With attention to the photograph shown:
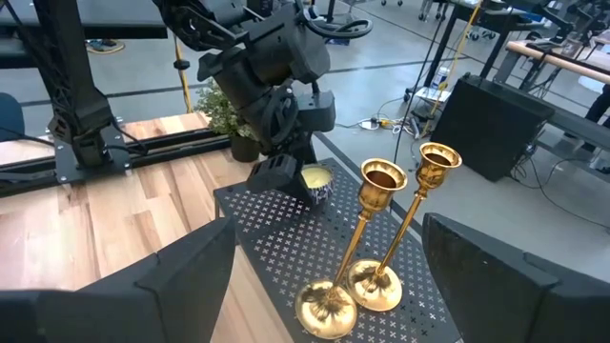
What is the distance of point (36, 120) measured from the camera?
2.043m

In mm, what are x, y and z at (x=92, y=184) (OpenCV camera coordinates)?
(-410, 22, 602)

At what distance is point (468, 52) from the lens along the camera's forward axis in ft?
14.655

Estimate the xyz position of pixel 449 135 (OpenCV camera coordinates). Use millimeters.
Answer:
(1132, -288, 2373)

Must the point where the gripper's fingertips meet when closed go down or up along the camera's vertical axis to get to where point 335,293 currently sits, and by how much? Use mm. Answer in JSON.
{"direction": "down", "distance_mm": 107}

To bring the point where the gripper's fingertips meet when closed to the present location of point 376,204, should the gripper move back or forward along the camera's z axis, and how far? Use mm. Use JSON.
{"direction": "forward", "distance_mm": 109}

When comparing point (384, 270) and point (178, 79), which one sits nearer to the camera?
point (384, 270)

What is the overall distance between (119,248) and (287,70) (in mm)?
409

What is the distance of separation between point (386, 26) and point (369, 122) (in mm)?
3515

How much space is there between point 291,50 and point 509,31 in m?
2.673

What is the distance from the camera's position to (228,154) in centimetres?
73.4

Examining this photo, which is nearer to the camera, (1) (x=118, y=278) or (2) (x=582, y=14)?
(1) (x=118, y=278)

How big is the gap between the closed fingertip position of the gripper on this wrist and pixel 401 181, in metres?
0.124

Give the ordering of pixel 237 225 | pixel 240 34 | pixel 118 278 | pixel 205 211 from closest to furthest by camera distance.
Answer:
pixel 118 278, pixel 240 34, pixel 237 225, pixel 205 211

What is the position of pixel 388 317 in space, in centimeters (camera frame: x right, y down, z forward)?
(9.5, 15.9, 34.0)

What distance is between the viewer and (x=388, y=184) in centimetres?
22.3

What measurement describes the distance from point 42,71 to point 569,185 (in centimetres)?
311.9

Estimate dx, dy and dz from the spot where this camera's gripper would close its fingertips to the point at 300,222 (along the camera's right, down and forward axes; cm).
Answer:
(-1.3, 5.0, 31.9)

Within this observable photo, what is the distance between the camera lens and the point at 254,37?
1.061 feet

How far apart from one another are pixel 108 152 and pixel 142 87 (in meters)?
2.319

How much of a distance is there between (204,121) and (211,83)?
22.0 cm

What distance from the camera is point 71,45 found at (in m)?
0.463

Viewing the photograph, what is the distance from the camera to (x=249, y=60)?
1.107 feet

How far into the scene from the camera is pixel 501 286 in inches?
2.78

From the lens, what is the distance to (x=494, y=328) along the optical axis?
73 millimetres

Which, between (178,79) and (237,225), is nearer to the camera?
(237,225)

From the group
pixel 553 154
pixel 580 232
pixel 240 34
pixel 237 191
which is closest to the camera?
pixel 240 34
